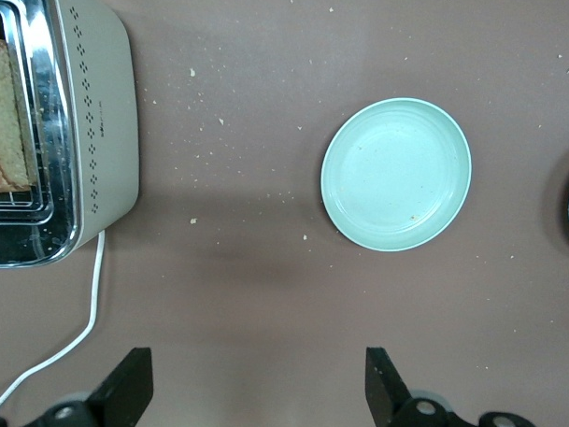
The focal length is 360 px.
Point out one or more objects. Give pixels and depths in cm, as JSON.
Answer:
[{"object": "mint-green plate", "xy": [397, 173], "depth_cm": 48.3}]

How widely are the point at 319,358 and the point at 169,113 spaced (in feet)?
1.341

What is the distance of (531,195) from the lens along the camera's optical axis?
0.511m

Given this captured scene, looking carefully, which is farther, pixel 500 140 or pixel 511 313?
pixel 511 313

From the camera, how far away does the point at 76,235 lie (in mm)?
295

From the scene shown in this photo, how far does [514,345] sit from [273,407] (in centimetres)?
39.9

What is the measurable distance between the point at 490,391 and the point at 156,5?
74.7 cm

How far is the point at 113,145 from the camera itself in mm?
355

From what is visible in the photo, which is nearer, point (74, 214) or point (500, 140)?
point (74, 214)

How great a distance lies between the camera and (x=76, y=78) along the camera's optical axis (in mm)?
279

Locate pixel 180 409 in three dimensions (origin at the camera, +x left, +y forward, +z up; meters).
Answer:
(0.161, 0.553, -0.304)

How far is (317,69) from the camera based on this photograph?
445 mm

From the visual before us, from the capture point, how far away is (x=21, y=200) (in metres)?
0.279

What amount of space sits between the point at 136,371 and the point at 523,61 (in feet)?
1.809

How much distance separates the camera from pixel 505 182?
0.503 metres

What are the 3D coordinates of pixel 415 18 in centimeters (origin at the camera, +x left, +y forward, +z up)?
(-15.9, 44.0, 23.7)

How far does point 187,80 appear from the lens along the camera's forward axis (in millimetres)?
435

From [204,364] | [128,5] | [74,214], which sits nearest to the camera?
[74,214]
